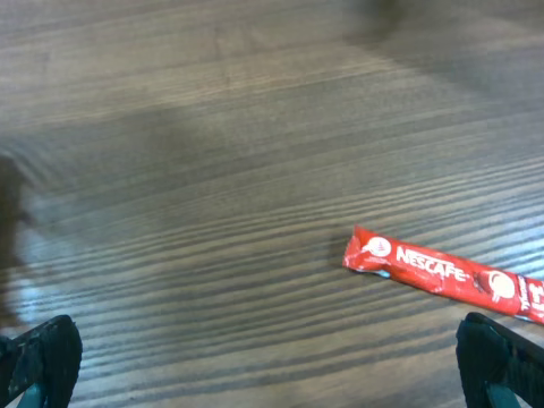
what is distance of the surface at (17, 170) to the camera
I need it in inches. It's 11.2 inches away.
Distance of the surface at (10, 79) from the lens? I need it in inches. About 13.1 inches.
Where along the depth axis is the surface at (16, 325), counting from the camera? I need it in inches. The depth is 9.0 inches.
For this image, determine the depth of the surface at (475, 232). I need it in inches. 10.6 inches from the camera.
